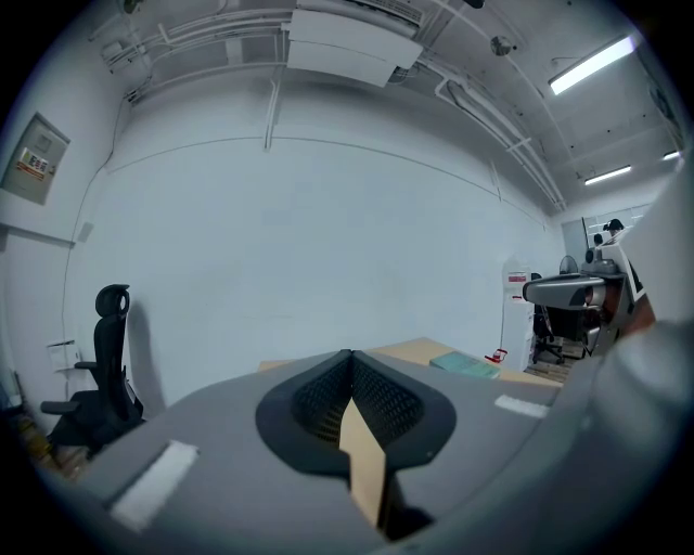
The point at 252,286 sits 31 inches from the camera.
The point at 337,332 sits 35 inches from the camera.
The point at 420,285 sits 42 inches from the camera.
The point at 478,146 sits 60 inches from the camera.
